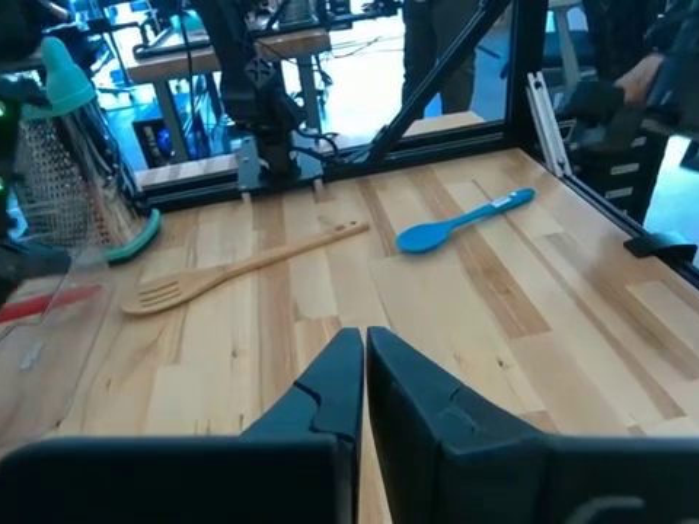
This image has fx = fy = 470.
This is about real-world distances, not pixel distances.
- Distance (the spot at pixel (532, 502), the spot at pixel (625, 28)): 234.8 cm
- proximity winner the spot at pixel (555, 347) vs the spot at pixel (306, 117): the spot at pixel (555, 347)
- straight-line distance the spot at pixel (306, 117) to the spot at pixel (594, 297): 44.7 cm
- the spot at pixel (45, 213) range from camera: 55.4 cm
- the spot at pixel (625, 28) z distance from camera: 190.8 cm
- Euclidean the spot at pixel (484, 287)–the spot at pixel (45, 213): 51.7 cm
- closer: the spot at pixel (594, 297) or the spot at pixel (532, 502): the spot at pixel (532, 502)
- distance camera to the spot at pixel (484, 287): 47.1 cm
